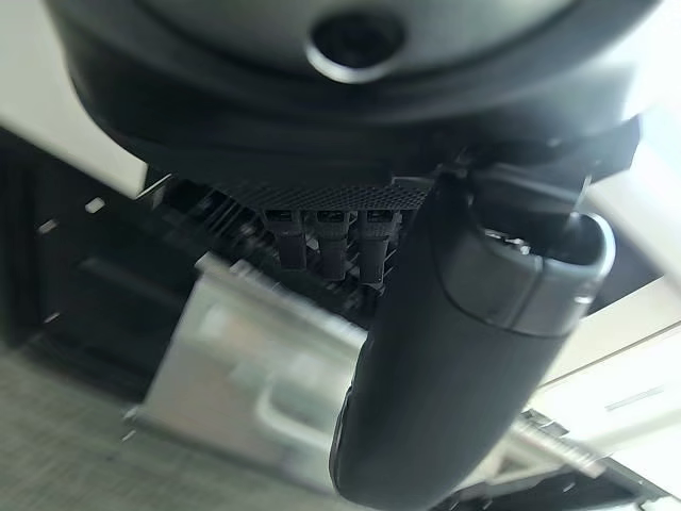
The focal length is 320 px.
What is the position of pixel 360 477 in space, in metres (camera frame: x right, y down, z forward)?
(0.001, 0.053, 0.082)

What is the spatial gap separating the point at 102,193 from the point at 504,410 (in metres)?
0.472

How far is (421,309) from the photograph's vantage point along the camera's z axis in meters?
0.060

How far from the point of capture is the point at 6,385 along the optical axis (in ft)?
1.593

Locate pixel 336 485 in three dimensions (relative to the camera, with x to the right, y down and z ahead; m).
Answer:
(-0.005, 0.062, 0.092)

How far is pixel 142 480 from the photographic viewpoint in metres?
0.519

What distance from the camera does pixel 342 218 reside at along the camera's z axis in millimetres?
137

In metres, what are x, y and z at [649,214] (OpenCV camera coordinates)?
(0.264, -0.048, 0.287)

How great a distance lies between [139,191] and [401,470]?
41.4 centimetres

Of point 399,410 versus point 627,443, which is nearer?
point 399,410

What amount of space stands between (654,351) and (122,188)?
68.7 cm

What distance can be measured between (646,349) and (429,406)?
0.507 m

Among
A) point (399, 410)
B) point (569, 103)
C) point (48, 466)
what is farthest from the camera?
point (48, 466)

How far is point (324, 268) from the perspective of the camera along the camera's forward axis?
170 millimetres

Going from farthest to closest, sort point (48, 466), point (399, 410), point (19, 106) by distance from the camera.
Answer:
1. point (48, 466)
2. point (19, 106)
3. point (399, 410)

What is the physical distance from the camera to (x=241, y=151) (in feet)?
0.184

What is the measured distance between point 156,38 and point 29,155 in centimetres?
48.4

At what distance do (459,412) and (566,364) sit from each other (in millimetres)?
489

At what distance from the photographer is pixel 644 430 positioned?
0.507 metres

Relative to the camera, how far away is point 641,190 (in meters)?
0.275

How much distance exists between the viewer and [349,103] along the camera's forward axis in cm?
4.9

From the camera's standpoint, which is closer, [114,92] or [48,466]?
[114,92]
